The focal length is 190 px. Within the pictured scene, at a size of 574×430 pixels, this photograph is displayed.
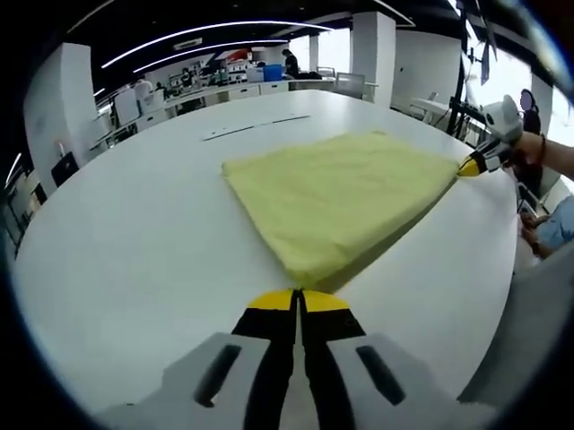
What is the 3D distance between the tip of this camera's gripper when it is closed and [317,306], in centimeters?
3.4

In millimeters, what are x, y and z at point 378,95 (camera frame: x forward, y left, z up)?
(3304, -1815, 2590)

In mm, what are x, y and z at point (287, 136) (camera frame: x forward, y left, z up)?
(366, 16, 156)

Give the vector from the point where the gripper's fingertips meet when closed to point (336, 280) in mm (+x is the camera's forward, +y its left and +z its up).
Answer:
(17, -35, -3)

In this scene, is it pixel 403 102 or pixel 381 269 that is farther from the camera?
pixel 403 102

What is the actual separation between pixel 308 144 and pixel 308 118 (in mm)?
193

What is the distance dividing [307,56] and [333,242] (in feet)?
20.849

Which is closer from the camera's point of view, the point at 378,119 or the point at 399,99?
the point at 378,119

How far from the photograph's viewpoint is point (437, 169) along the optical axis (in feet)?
0.862

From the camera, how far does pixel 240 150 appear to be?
0.329 m

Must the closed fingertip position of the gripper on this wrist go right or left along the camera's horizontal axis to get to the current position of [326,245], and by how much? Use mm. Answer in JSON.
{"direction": "right", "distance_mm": 28}

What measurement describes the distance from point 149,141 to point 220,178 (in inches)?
19.32

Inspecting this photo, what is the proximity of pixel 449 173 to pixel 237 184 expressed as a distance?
360 mm

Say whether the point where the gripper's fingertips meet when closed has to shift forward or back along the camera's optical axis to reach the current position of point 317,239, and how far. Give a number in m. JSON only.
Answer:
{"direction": "forward", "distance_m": 0.039}

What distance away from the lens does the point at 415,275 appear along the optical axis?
0.455 ft

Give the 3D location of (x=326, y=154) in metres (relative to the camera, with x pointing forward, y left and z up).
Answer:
(0.291, -0.050, 0.094)

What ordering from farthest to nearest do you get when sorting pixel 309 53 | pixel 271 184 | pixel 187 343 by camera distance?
pixel 309 53, pixel 271 184, pixel 187 343

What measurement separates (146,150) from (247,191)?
45.3 cm

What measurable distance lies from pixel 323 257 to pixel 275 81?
263.4 cm

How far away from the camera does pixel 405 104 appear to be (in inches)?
138.12

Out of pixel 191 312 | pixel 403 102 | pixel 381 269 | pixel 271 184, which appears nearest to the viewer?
pixel 191 312

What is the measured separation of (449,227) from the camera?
0.175 m

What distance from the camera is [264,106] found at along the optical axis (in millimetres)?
615

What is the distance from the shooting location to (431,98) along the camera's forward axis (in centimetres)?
195.2

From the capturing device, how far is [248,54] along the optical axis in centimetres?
418.7

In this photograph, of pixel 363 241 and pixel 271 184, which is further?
pixel 271 184

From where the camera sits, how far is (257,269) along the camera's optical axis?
6.09 inches
